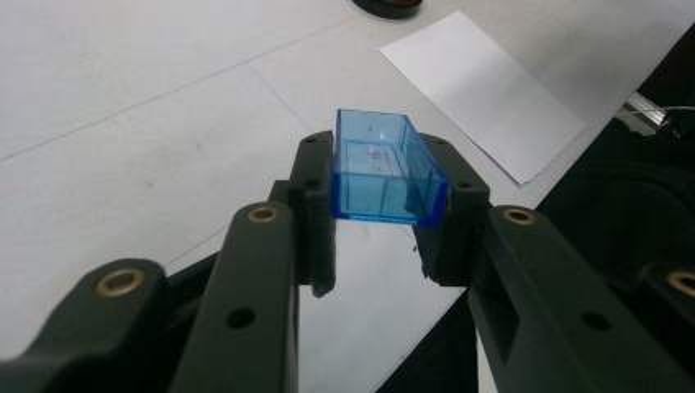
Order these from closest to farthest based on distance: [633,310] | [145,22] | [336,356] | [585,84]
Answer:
[633,310] → [336,356] → [145,22] → [585,84]

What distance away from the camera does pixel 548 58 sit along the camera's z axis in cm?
32.3

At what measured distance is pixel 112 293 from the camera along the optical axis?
0.180 ft

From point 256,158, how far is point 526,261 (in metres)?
0.169

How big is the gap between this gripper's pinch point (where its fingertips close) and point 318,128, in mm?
127

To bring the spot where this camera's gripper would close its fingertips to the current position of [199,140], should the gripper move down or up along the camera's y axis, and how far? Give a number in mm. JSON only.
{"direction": "up", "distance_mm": 28}

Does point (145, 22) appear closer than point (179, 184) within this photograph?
No

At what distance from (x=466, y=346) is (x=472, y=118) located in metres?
0.158

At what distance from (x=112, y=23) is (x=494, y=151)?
269mm

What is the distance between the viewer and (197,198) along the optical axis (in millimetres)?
186

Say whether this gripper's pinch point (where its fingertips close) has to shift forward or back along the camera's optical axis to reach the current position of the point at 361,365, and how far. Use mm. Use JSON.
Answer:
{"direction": "forward", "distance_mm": 58}

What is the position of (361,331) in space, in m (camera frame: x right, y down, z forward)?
(0.007, 0.066, 0.173)

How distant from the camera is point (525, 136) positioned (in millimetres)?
266

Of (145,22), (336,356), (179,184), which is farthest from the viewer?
(145,22)

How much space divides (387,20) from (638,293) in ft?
0.940

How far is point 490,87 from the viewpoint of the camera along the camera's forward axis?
285 mm

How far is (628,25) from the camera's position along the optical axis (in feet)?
1.272

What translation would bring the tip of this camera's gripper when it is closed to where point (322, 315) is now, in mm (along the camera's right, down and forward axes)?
(-17, 62, 65)

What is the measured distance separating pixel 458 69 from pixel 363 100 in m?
0.094

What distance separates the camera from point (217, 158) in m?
0.200

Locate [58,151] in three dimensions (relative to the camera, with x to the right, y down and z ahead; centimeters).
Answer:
(-14.8, -2.3, 18.0)

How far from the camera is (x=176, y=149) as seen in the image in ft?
0.643

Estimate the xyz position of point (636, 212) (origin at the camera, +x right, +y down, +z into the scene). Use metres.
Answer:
(0.202, 0.011, 0.247)

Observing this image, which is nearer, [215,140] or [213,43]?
[215,140]

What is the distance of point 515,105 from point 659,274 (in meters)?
0.249

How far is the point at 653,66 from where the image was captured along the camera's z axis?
359 mm

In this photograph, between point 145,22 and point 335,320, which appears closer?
point 335,320
